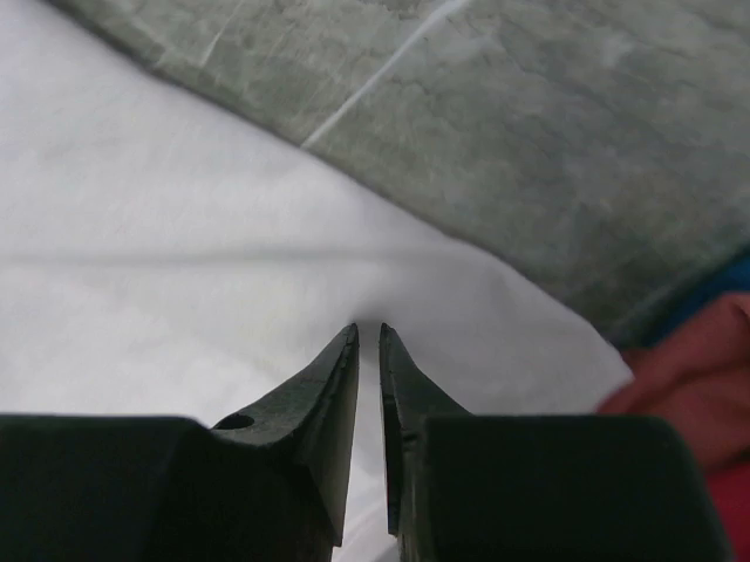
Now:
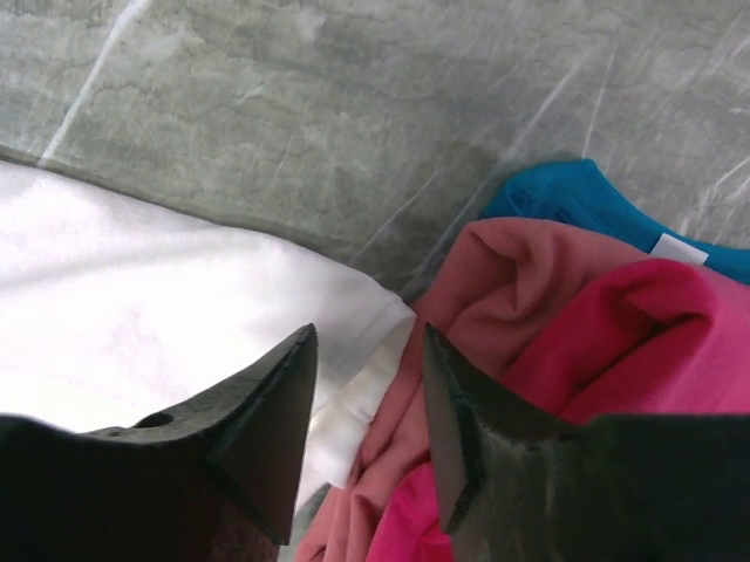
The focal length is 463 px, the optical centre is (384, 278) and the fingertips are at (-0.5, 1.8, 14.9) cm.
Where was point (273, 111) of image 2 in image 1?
[543, 134]
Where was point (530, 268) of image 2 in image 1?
out of view
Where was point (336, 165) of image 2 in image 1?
[583, 201]
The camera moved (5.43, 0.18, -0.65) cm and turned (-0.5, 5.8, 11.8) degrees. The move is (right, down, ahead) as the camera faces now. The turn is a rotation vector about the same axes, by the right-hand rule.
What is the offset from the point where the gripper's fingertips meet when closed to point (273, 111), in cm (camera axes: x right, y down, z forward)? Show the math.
In image 1: (543, 134)
Lens distortion: small
With the camera's turn undone = (543, 134) rotated by (0.5, -5.8, -11.8) degrees = (461, 109)
Disparity in x = 461 - 273 = 188 px
Pixels from centre = 461 - 384 = 77 px
Depth = (focal length × move right - pixels from centre × move ahead) / disparity = (463 × 5.43 - 77 × (-0.65)) / 188 = (2514.09 - (-50.05)) / 188 = 2564.14 / 188 = 13.6 cm
Right of the camera = (x - centre x) × depth / focal length = (273 - 384) × 13.6 / 463 = -3.3 cm
Down from the camera = (y - centre y) × depth / focal length = (111 - 278) × 13.6 / 463 = -4.9 cm
Offset = (right, down, depth) - fingertips = (-3.3, -4.9, 13.6) - (-0.5, 1.8, 14.9) = (-2.8, -6.7, -1.3) cm
Is that point where the fingertips would close? no
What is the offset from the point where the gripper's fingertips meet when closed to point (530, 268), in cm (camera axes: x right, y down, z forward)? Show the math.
In image 1: out of view, so can't triangulate
Depth by eye ≈ 13.3 cm
Right of the camera = (x - centre x) × depth / focal length = (530 - 384) × 13.3 / 463 = 4.2 cm
Down from the camera = (y - centre y) × depth / focal length = (268 - 278) × 13.3 / 463 = -0.3 cm
Offset = (right, down, depth) - fingertips = (4.2, -0.3, 13.3) - (-0.5, 1.8, 14.9) = (4.7, -2.1, -1.6) cm
Is that point where the fingertips would close? no
